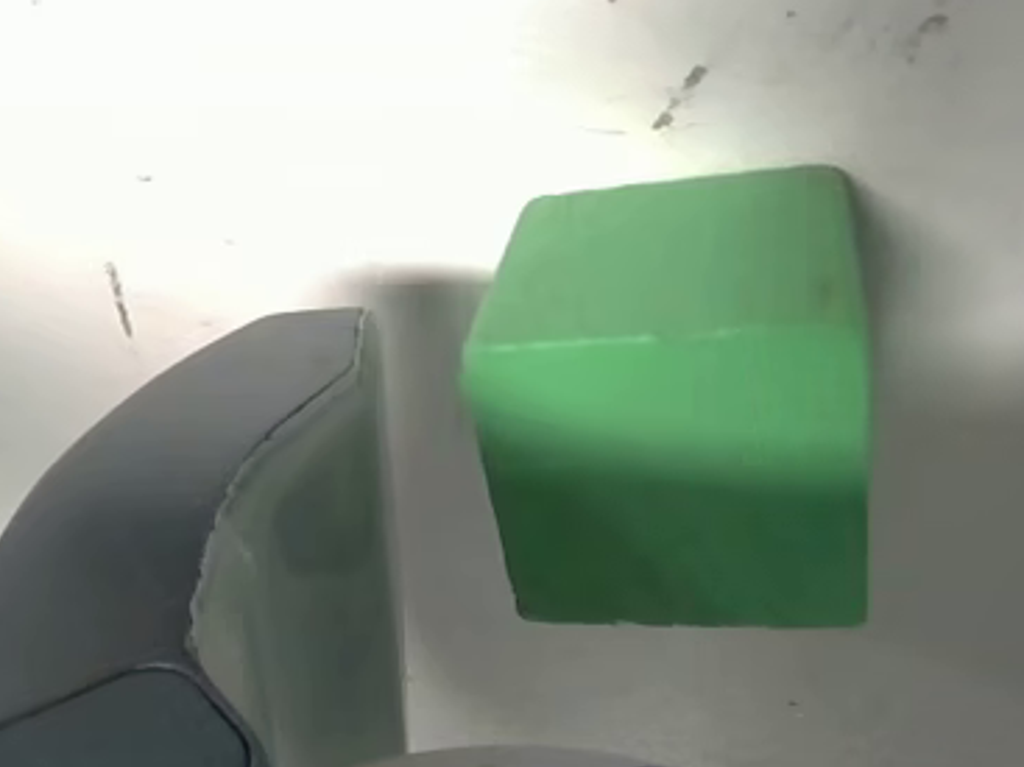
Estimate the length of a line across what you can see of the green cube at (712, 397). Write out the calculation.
Actual span ≈ 3.8 cm
Edge pixels: (467, 397), (869, 397)
Span in pixels = 869 - 467 = 402 px
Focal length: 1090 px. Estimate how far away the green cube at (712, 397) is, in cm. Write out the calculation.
Distance from the camera = focal length * actual span / span in pixels = 1090 * 3.8 / 402 = 10.3 cm
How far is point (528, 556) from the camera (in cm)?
11.9
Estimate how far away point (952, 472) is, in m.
0.15
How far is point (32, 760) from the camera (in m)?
0.07
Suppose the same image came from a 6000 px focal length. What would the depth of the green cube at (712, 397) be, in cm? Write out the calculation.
Distance from the camera = focal length * actual span / span in pixels = 6000 * 3.8 / 402 = 56.7 cm
